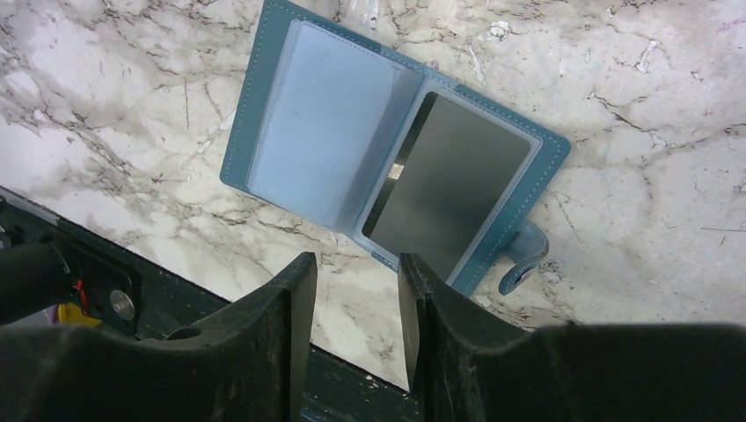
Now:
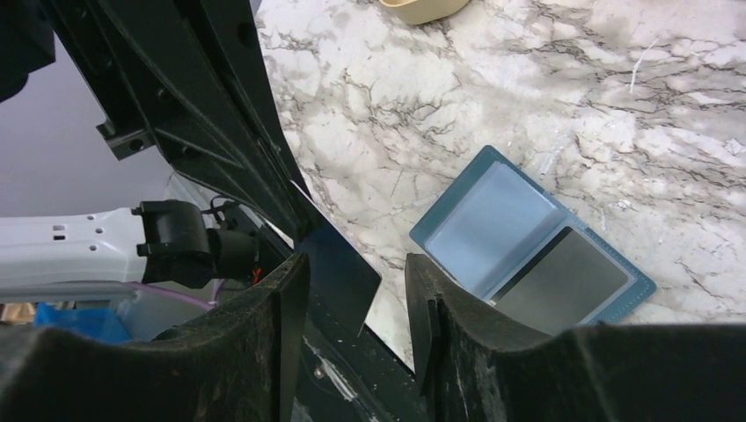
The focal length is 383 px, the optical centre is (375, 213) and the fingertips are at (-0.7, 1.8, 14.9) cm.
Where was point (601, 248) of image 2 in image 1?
[484, 110]
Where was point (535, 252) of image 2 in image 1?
[398, 145]
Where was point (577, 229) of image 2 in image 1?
[444, 91]
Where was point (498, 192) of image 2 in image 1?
[315, 69]
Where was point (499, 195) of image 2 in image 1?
[318, 73]
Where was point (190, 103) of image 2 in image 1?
out of view
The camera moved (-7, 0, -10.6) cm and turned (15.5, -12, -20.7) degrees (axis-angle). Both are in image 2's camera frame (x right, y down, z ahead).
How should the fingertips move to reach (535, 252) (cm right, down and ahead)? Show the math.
Match in image 1: (398, 145)
Lens distortion: small
Corrected for the turn = (398, 145) rotated by (-15.5, 12, 20.7) degrees = (484, 275)
Disparity in x = 484 - 535 = -51 px
Pixels from centre = 484 - 375 = 109 px
Depth = (focal length * move right - pixels from centre * move ahead) / disparity = (383 * (-7) - 109 * (-10.6)) / (-51) = (-2681 - (-1155.4)) / (-51) = -1525.6 / (-51) = 29.9 cm
Right of the camera = (x - centre x) * depth / focal length = (535 - 375) * 29.9 / 383 = 12.5 cm
Down from the camera = (y - centre y) * depth / focal length = (252 - 213) * 29.9 / 383 = 3.0 cm
Offset = (right, down, depth) - fingertips = (12.5, 3.0, 29.9) - (-0.7, 1.8, 14.9) = (13.2, 1.2, 15.0) cm
Between the fingers? no
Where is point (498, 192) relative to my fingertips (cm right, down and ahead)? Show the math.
Match in image 1: (315, 69)
Lens distortion: small
Corrected for the turn = (315, 69) rotated by (-15.5, 12, 20.7) degrees = (429, 180)
Disparity in x = 429 - 498 = -69 px
Pixels from centre = 429 - 375 = 54 px
Depth = (focal length * move right - pixels from centre * move ahead) / disparity = (383 * (-7) - 54 * (-10.6)) / (-69) = (-2681 - (-572.4)) / (-69) = -2108.6 / (-69) = 30.6 cm
Right of the camera = (x - centre x) * depth / focal length = (498 - 375) * 30.6 / 383 = 9.8 cm
Down from the camera = (y - centre y) * depth / focal length = (192 - 213) * 30.6 / 383 = -1.7 cm
Offset = (right, down, depth) - fingertips = (9.8, -1.7, 30.6) - (-0.7, 1.8, 14.9) = (10.5, -3.5, 15.7) cm
Between the fingers? no
